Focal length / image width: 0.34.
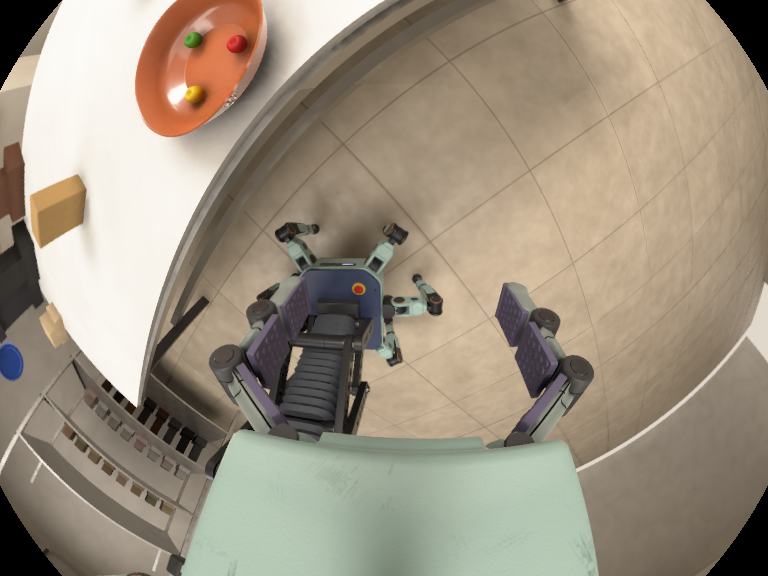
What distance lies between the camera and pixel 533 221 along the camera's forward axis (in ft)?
3.31

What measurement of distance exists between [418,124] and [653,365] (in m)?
2.95

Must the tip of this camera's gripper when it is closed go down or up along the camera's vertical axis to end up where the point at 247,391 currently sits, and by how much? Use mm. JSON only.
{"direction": "down", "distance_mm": 29}

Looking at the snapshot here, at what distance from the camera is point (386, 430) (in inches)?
77.92

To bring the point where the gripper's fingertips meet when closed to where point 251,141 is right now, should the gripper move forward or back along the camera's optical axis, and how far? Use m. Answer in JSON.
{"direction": "forward", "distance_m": 0.100}

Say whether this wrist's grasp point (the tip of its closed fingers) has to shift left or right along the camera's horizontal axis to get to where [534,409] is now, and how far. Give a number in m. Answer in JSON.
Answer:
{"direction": "right", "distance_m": 0.035}

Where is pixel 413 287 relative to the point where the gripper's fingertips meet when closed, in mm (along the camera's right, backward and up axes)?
(129, -1093, 7)

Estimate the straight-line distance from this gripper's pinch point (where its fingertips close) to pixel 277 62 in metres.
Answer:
0.26

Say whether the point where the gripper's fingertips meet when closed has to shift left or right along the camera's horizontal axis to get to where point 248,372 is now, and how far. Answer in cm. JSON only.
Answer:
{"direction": "left", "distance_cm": 5.8}

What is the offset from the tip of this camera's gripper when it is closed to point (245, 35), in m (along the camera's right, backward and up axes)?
(-0.155, -0.011, 0.267)

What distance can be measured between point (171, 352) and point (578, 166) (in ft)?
10.36

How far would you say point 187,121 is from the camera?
0.18 metres

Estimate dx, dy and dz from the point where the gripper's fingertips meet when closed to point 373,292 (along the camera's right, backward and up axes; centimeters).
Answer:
(-4.8, -77.4, -1.1)

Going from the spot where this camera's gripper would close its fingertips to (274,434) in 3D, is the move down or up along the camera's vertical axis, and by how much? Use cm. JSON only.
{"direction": "down", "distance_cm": 2.9}

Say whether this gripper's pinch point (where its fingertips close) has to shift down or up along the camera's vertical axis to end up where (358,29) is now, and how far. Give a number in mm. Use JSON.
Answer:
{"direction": "up", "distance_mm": 268}

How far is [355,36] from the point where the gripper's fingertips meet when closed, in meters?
0.27

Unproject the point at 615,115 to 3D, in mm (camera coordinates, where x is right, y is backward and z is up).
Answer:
(1075, -667, 801)

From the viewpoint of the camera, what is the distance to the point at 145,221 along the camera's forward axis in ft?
0.90

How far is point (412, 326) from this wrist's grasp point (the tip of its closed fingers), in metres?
1.24

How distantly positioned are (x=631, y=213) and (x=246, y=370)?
5.389ft
